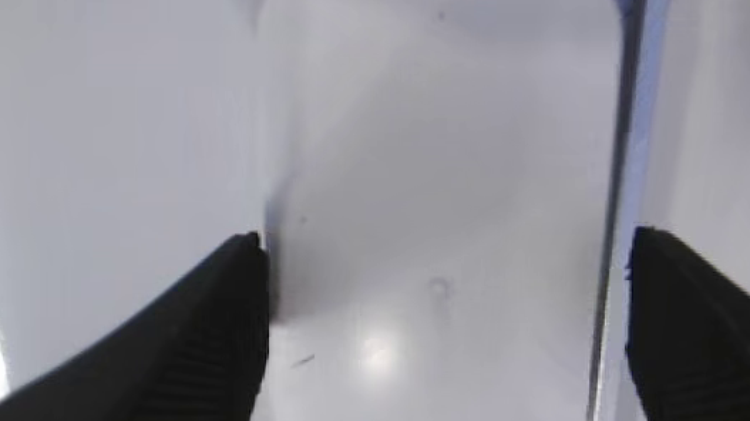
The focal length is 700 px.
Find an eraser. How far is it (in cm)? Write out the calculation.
Pixel: (437, 100)
Endpoints: (271, 220), (604, 220)
Apparent size = 604 − 271 = 333 px
Physical size ≈ 6.1 cm
Depth = focal length × physical size ÷ apparent size = 700 × 6.1 ÷ 333 = 12.8 cm
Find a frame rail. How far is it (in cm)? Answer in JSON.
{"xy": [635, 100], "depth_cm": 16.3}
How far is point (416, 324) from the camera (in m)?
0.13
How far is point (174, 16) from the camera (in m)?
0.15
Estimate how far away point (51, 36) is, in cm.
14.7
